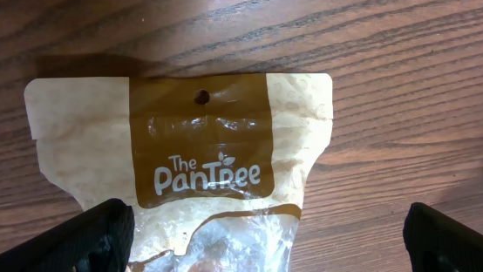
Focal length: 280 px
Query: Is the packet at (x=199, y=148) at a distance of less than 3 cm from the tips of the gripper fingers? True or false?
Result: false
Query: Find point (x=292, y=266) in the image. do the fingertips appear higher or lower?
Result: higher
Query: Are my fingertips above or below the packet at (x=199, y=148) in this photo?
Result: below
